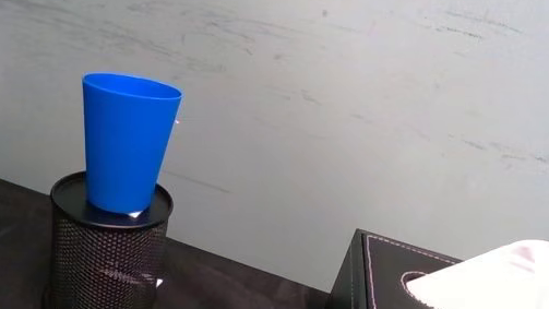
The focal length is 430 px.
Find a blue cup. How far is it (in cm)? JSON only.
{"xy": [129, 110], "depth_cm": 25.0}
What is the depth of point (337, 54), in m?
0.592
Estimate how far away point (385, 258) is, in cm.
31.8
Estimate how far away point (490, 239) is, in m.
0.618
